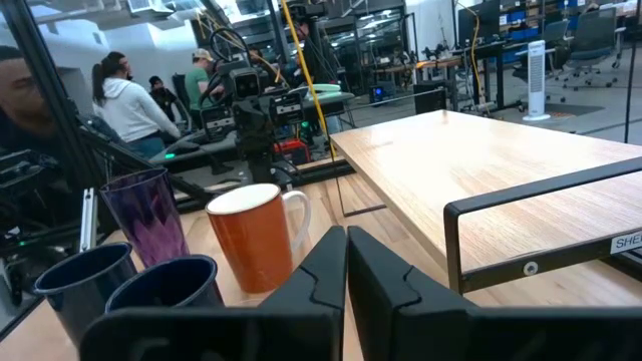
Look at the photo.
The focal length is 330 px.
Operator: What is the separation between the fingertips and the navy mug at (78, 284)? Use cm. Tell me briefly.
Robot: Around 35.8 cm to the navy mug at (78, 284).
